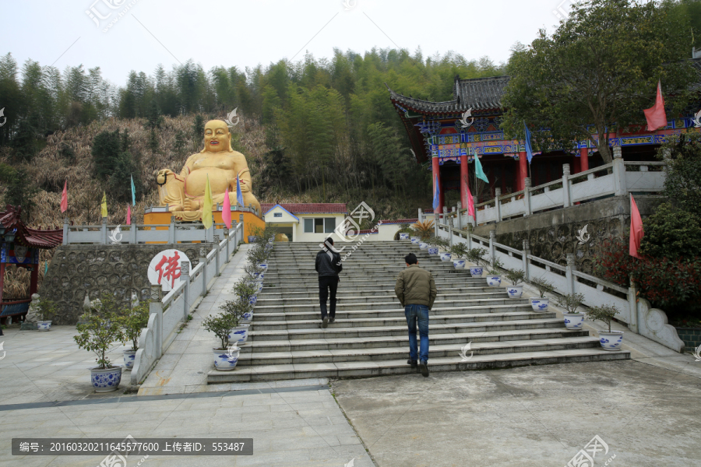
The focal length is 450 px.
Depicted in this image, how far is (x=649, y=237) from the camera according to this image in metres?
6.81

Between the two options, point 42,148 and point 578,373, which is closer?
point 578,373

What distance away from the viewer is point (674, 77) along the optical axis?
29.3 ft

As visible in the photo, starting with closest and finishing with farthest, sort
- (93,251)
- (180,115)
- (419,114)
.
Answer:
1. (93,251)
2. (419,114)
3. (180,115)

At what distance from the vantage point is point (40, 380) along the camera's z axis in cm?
555

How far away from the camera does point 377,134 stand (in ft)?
86.4

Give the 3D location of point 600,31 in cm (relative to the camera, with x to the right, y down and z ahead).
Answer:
(482, -391, 865)

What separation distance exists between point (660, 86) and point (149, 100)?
4517 centimetres

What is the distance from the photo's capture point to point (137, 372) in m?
4.89

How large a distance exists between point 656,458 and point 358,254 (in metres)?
8.99

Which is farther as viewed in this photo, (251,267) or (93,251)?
(93,251)

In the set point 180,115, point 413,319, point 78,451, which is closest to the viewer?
point 78,451

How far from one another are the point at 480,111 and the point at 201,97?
3885 centimetres

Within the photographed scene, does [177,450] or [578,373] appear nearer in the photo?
[177,450]

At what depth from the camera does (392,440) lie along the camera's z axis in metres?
3.21

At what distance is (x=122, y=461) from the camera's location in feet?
9.60

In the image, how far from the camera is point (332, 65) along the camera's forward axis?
4188cm

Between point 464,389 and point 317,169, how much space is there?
26.7m

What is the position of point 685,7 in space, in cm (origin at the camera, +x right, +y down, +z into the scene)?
(1495, -1009, 1995)

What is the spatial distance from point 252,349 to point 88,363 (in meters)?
2.92

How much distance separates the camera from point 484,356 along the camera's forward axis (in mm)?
5641

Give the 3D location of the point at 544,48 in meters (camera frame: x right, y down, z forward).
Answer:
(3.99, -3.82, 9.23)

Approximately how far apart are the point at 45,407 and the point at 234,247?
7.53 m
